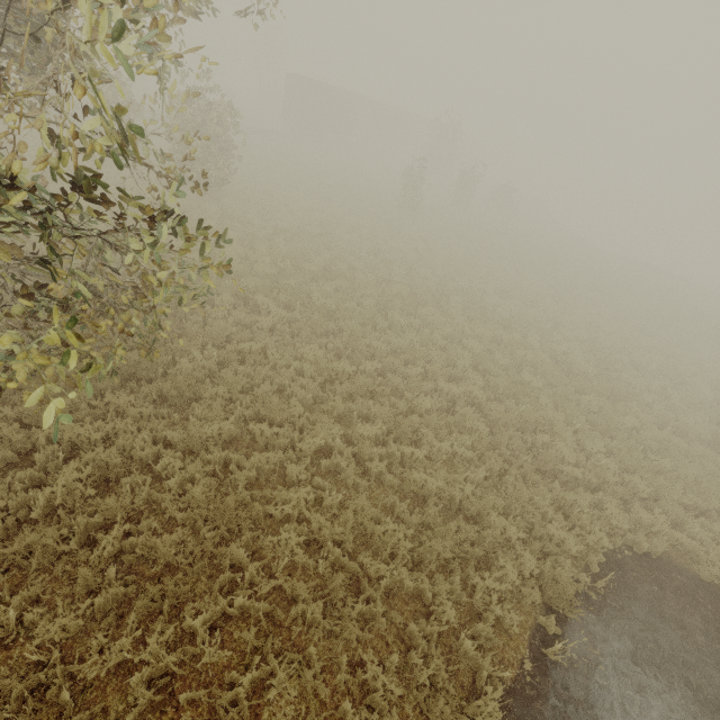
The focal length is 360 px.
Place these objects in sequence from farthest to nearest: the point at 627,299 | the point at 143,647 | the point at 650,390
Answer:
the point at 627,299 → the point at 650,390 → the point at 143,647

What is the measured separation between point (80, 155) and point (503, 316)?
66.3 feet

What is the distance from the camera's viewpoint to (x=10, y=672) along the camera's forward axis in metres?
3.88

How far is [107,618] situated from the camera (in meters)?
4.20

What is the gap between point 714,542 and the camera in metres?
7.68

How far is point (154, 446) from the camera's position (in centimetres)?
601

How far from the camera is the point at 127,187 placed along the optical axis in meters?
14.5

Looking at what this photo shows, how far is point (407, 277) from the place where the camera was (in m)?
16.2

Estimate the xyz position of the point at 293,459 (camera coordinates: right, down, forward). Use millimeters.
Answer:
(-1260, 1874, 6777)

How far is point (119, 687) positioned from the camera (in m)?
4.00

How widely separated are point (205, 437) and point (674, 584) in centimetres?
952

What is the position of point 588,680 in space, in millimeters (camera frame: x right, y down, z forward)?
(3438, 4806, 5406)

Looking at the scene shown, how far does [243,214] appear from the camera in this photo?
53.8ft

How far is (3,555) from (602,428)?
42.0 feet

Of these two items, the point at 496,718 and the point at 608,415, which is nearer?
the point at 496,718

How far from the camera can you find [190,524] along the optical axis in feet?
17.9

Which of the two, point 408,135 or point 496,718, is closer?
point 496,718

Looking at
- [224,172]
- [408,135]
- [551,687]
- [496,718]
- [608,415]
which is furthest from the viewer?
[408,135]

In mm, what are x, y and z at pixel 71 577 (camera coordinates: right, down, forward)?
(-3400, 2565, 4242)

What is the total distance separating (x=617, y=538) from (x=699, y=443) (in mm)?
5808

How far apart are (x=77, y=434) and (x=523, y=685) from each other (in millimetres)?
7614

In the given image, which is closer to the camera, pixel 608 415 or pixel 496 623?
pixel 496 623
